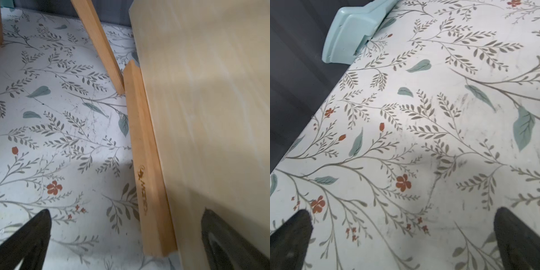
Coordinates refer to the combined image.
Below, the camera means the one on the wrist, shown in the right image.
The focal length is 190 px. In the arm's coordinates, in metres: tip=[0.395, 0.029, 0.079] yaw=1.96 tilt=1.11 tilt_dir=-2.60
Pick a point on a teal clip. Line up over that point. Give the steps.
Teal clip: at (356, 28)
Spot straight below the gripper: (426, 231)
Gap right in the image ≈ -0.071 m
Gap up in the image ≈ 0.225 m
Image right, in the arm's axes = (cos(yaw), sin(yaw)) = (cos(1.96), sin(1.96)) = (-0.379, 0.925)
Image up, in the arm's axes = (-sin(yaw), cos(yaw)) = (-0.925, -0.379)
Move = gap right × image right + gap up × image up = -0.071 × (-0.379, 0.925) + 0.225 × (-0.925, -0.379) = (-0.181, -0.151) m
Goal = tip + move = (0.395, 0.029) + (-0.181, -0.151) = (0.214, -0.122) m
Distance to move = √((-0.181)² + (-0.151)²) = 0.236 m
Lined up to begin with (within 0.02 m)? 0.236 ≥ 0.02, so no
